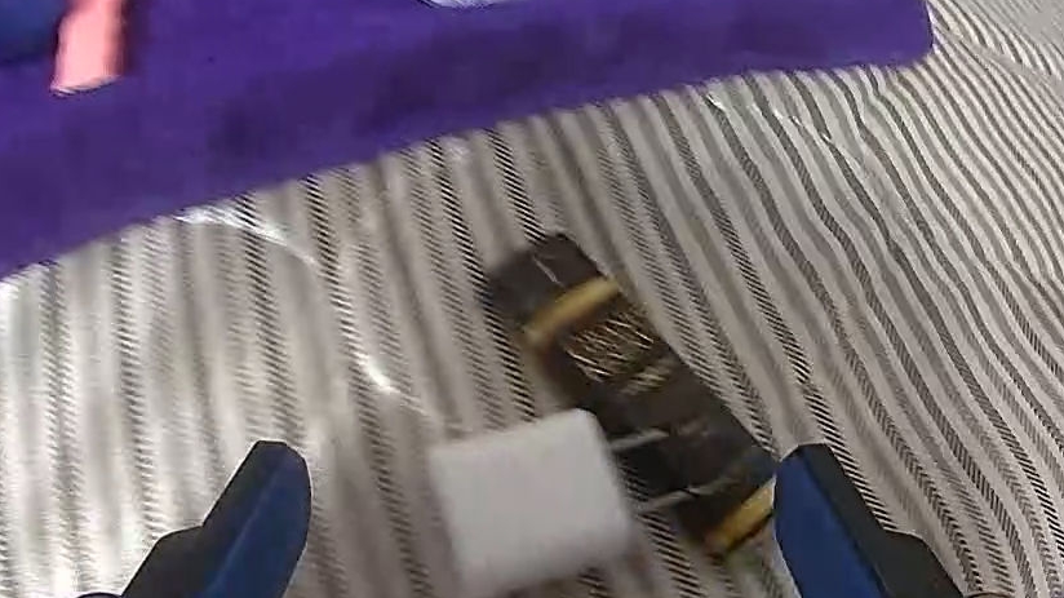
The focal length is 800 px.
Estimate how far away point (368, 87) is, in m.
0.163
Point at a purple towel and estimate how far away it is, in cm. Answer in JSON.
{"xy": [247, 127], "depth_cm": 15.6}
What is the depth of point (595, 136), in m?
0.201
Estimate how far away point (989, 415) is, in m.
0.178
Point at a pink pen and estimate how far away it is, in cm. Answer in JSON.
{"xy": [97, 4], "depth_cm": 17.6}
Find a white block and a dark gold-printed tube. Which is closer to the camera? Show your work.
White block: at (532, 506), depth ≈ 12.4 cm
Dark gold-printed tube: at (633, 386), depth ≈ 15.5 cm
Compare the depths: 12.4 < 15.5
Answer: white block
